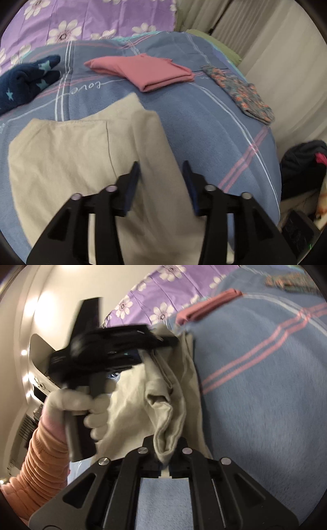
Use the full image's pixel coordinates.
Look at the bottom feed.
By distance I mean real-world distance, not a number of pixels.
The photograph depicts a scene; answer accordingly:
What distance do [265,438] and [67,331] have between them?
2.102 meters

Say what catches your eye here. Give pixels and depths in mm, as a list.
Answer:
- beige garment (163, 408): 116 mm

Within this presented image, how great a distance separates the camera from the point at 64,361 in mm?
95

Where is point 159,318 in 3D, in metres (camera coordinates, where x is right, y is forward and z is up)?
(-0.038, 0.910, 0.639)

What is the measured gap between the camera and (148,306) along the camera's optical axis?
89.6cm

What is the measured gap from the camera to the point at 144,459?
7.8cm

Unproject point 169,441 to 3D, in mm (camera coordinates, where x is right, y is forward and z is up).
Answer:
(4, 93, -36)

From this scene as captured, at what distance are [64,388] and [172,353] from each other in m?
0.169

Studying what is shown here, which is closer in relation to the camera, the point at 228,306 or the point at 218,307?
the point at 228,306

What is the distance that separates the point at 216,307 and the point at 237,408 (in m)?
0.284

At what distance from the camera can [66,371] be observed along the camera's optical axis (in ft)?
0.322

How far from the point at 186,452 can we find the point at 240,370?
10.5 centimetres

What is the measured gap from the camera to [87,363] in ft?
0.355

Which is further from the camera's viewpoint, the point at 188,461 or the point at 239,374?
the point at 239,374

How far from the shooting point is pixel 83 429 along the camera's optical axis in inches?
4.93

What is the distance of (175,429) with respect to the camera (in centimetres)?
10.2

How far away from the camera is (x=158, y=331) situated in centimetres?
17.1

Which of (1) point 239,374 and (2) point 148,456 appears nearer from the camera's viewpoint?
(2) point 148,456
